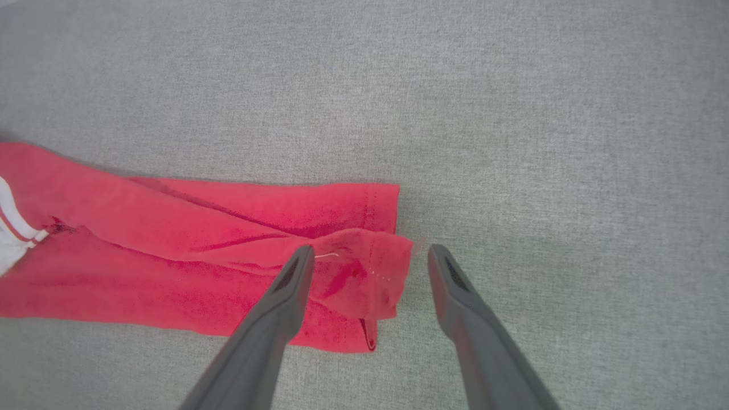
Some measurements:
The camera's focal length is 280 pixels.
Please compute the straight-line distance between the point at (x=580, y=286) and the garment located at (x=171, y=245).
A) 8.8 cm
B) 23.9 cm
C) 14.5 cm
B)
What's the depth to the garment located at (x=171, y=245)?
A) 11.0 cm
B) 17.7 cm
B)
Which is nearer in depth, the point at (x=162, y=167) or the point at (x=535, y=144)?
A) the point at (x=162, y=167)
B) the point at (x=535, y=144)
B)
